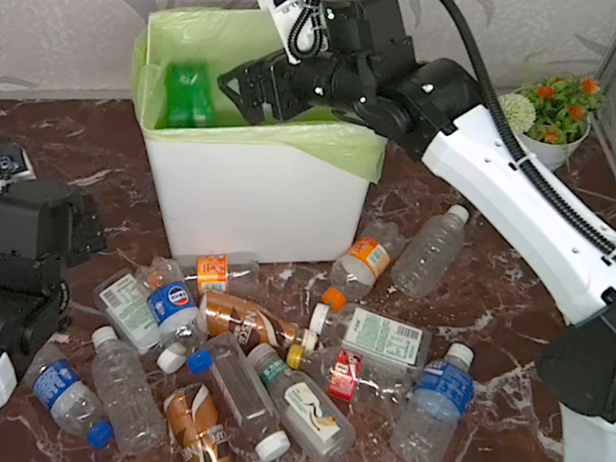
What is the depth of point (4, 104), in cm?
125.6
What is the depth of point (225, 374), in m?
0.844
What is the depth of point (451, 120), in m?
0.554
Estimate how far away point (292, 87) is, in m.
0.701
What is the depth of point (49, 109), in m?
1.235
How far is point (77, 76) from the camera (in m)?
1.248
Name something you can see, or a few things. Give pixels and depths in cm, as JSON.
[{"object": "brown tea bottle", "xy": [222, 311], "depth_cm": 89.8}, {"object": "clear square bottle white cap", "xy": [246, 390], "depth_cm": 81.6}]
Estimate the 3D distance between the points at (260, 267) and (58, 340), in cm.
30.1
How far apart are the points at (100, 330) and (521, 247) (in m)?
0.578
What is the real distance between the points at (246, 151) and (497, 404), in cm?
47.3
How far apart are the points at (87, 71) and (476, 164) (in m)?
0.866
